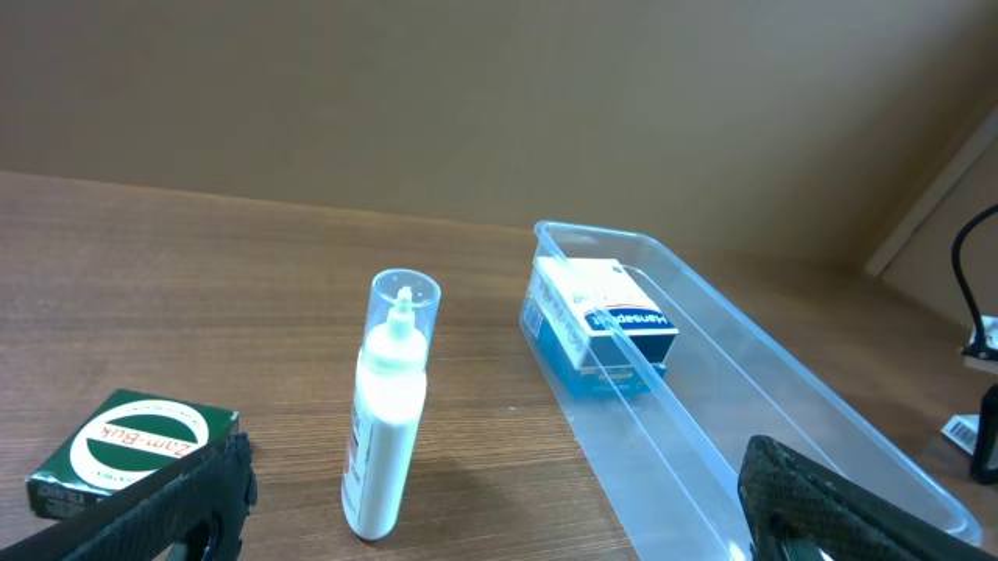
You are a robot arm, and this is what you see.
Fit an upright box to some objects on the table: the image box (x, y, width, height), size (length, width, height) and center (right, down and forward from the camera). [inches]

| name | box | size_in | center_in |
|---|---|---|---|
| white plastic bottle | [342, 270, 98, 271] | [1.5, 1.2, 5.5] | [-2.2, 2.7, 9.4] |

